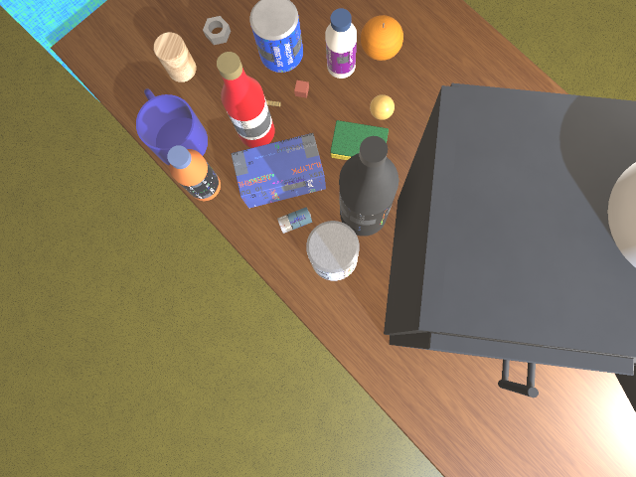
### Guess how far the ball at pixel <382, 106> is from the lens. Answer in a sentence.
The distance between the lens and the ball at pixel <382, 106> is 87.4cm.

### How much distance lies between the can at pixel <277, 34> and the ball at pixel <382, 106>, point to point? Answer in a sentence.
The distance from the can at pixel <277, 34> to the ball at pixel <382, 106> is 19.5cm.

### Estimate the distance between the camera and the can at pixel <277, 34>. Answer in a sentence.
The can at pixel <277, 34> is at a depth of 82.6cm.

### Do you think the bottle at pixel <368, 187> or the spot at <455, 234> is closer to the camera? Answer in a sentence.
Of the bottle at pixel <368, 187> and the spot at <455, 234>, the camera is closer to the spot at <455, 234>.

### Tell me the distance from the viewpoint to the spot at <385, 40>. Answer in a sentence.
From the viewpoint of this photo, the spot at <385, 40> is 87.1cm away.

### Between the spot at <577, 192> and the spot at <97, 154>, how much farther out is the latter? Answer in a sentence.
Subtracting the depth of the spot at <577, 192> from that of the spot at <97, 154> gives 134.6cm.

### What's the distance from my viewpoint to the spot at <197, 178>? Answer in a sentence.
The estimated depth of the spot at <197, 178> from the camera is 79.6cm.

